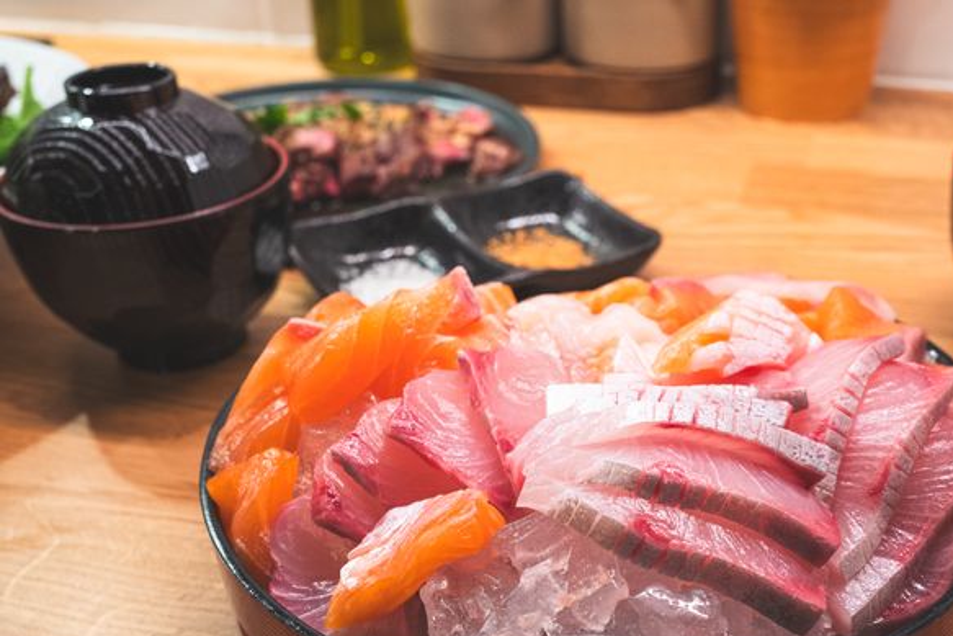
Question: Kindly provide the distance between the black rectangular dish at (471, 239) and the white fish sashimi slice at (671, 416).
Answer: Around 30.8 centimeters

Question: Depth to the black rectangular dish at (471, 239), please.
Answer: Around 74.6 centimeters

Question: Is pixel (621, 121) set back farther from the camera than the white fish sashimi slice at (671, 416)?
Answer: Yes

